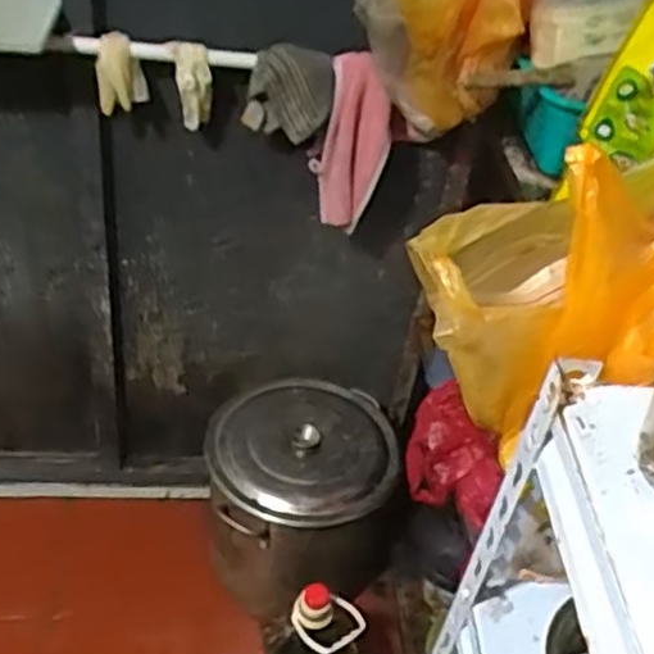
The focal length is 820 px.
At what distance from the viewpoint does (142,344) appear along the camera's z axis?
1.713 meters

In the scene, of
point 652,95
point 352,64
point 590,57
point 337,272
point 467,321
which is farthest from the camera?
point 337,272

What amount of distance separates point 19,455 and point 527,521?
1332mm

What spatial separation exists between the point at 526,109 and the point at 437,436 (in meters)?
0.498

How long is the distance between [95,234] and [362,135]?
1.846 ft

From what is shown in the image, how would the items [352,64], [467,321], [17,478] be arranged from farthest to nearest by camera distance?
[17,478]
[352,64]
[467,321]

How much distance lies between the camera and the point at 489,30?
100.8 cm

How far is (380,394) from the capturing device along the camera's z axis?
1862mm

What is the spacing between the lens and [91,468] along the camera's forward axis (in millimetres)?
1936

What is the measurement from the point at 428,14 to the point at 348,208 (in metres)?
0.437

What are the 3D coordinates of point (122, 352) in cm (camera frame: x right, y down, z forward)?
(-43.5, 5.3, 171.6)

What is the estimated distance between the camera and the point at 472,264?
574 mm

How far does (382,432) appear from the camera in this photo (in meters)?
1.601

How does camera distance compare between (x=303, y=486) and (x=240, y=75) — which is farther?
(x=303, y=486)

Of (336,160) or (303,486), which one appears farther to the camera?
(303,486)

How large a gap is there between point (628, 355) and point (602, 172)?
5.12 inches

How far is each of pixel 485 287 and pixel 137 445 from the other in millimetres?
1460

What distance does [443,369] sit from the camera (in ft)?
4.411

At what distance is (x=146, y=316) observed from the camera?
1.663 m

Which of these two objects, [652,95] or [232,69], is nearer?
[652,95]

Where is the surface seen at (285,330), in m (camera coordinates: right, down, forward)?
(-0.089, 0.007, 1.731)

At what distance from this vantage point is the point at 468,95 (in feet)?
3.451

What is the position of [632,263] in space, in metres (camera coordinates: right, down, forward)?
(0.190, -0.039, 0.520)
